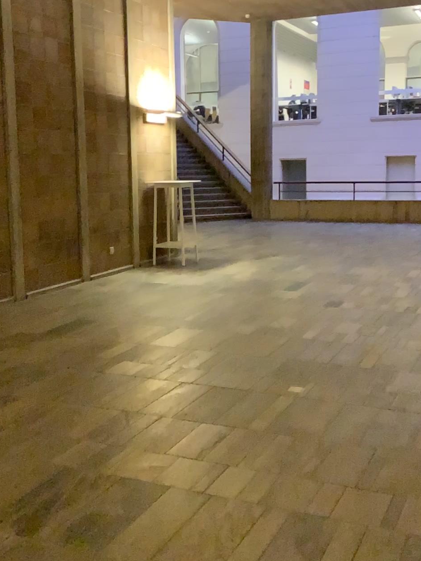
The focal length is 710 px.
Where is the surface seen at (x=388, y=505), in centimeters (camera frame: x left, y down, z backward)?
(-74, 93, -303)

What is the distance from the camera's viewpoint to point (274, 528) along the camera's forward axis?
2.86m

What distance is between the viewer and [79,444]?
369cm

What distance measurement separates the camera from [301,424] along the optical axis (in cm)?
391

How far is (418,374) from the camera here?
4641mm

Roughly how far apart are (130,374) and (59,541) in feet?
6.87

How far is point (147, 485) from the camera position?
3.24 meters

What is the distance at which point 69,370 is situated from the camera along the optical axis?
194 inches

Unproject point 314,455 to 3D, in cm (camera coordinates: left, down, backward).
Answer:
(-51, 85, -353)

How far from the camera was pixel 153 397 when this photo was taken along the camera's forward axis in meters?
4.38

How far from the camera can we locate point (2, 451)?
362 centimetres

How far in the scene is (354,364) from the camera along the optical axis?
4889 millimetres

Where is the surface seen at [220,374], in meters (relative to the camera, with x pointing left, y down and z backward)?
(-0.07, 0.63, -4.80)
